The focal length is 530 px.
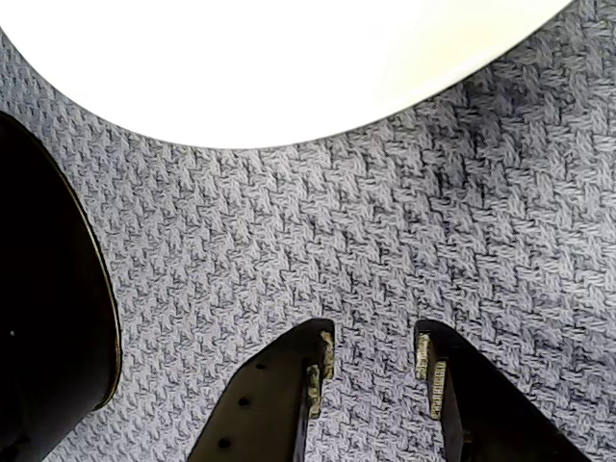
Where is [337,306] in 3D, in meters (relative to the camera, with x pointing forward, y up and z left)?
(0.160, -0.024, 0.003)

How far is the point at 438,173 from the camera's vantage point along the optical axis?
0.130 m

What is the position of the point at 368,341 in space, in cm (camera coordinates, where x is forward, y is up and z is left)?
(15.8, -3.4, -0.7)

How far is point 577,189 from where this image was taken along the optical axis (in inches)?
4.40

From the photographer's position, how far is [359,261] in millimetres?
151

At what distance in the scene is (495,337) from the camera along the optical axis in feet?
0.445

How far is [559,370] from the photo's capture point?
0.128 meters

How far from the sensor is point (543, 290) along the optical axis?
124mm

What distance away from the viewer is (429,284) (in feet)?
0.464

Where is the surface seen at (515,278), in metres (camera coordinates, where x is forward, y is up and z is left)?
(0.128, -0.013, -0.043)

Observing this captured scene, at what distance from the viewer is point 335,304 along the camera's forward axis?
0.160 metres

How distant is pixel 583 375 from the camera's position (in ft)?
0.408
